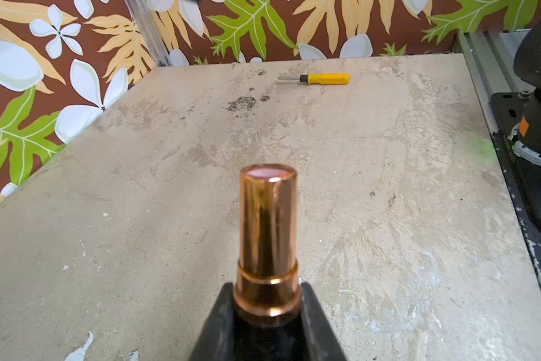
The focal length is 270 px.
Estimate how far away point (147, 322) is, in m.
0.266
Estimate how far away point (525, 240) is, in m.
0.249
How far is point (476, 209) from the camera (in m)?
0.278
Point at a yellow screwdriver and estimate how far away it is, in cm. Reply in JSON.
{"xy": [340, 78], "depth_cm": 48.6}
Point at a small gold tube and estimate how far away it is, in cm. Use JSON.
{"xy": [267, 291], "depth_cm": 7.1}
